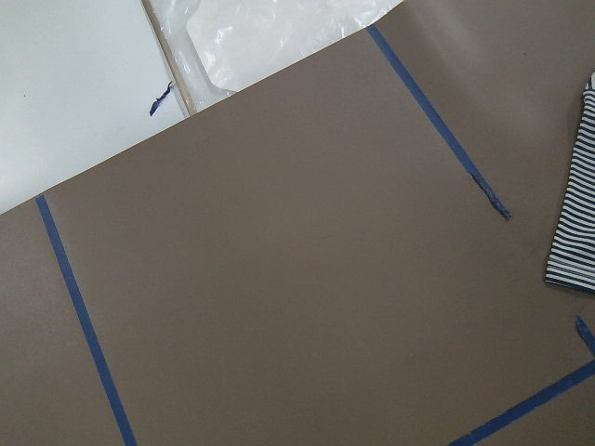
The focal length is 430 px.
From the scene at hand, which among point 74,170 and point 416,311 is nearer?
point 416,311

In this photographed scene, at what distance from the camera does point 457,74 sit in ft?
1.488

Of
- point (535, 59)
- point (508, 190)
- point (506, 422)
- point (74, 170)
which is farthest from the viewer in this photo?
point (74, 170)

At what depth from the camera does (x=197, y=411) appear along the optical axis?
1.287ft

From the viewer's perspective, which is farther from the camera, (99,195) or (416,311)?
(99,195)

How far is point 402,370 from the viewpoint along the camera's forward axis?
0.385m

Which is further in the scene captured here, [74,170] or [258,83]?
[74,170]

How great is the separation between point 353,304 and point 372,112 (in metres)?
0.199

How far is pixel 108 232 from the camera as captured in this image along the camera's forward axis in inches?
17.53

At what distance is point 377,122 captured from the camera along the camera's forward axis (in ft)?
1.470

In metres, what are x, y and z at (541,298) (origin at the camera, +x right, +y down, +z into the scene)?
(0.220, 0.066, 0.390)

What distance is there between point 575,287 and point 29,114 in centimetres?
68.8

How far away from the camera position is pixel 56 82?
0.607 metres

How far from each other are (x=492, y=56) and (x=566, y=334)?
28.7 centimetres

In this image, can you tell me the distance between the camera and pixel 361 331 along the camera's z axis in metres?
0.397

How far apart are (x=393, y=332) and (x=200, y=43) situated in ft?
1.544

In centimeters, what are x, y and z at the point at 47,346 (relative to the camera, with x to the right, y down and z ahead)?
(-24.3, 11.7, 41.9)

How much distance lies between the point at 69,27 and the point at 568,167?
67.5cm

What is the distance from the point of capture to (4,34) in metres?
0.634

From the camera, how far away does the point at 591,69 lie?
0.442m

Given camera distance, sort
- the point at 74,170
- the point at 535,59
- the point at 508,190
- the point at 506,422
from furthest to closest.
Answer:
the point at 74,170 > the point at 535,59 > the point at 508,190 > the point at 506,422

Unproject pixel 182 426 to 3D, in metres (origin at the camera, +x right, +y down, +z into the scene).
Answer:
(-0.104, 0.181, 0.390)

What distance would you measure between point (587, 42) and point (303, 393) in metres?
0.459
